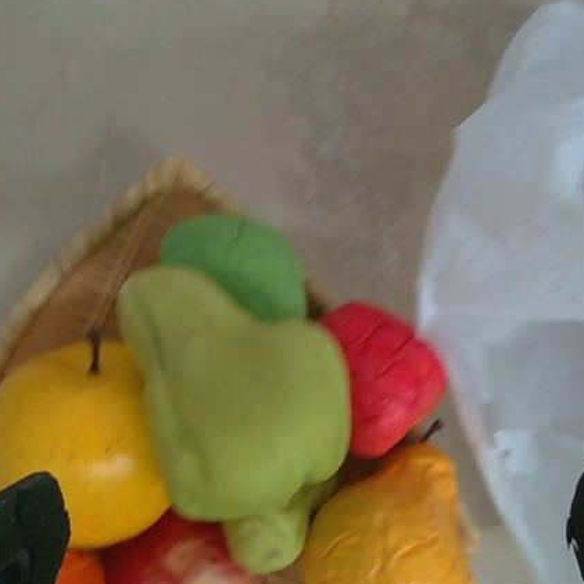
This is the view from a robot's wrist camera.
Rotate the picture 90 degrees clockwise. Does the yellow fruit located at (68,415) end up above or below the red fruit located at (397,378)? above
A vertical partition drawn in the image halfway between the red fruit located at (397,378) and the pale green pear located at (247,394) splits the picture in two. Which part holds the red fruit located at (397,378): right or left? right
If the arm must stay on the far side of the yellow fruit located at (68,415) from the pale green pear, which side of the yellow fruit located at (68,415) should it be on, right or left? left
